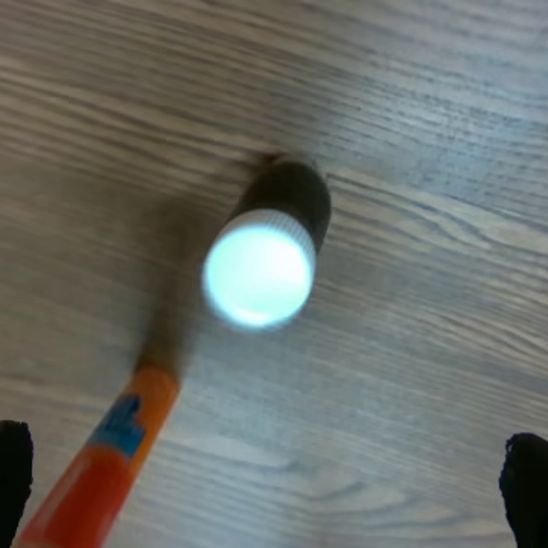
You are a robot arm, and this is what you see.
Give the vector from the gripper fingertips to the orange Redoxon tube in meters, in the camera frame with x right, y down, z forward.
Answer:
[-0.068, 0.055, 0.081]
